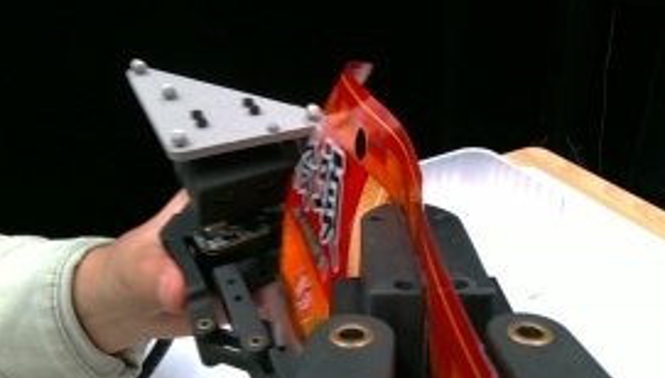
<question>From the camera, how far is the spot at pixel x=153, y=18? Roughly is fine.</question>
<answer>41 inches.</answer>
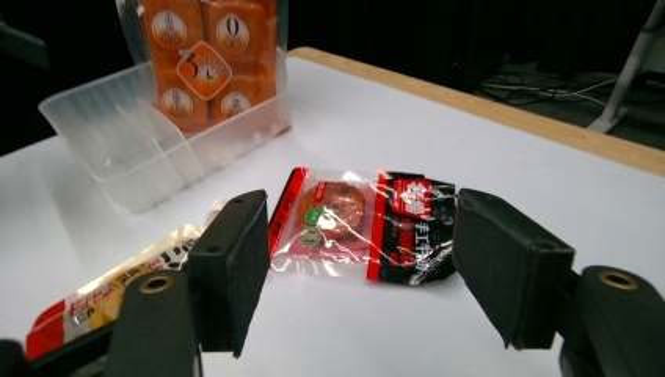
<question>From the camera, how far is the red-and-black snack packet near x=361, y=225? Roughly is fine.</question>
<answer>11 inches.</answer>
